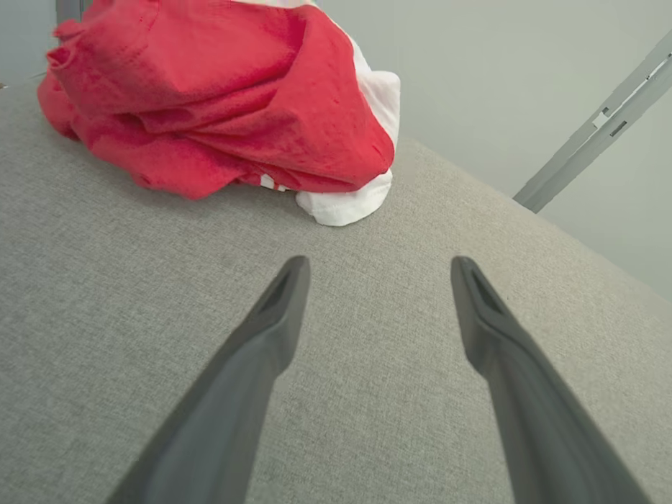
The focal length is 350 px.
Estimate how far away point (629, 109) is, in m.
0.659
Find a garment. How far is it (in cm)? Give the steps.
Pixel: (225, 101)
Edges: (46, 59), (398, 128)
Size in pixels = √((398 − 46)² + (128 − 59)²) = 359 px
True size ≈ 18.9 cm
Distance = focal length × true size / size in pixels = 350 × 18.9 / 359 = 18.4 cm
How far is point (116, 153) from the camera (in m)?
0.198
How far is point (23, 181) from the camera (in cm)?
19.0
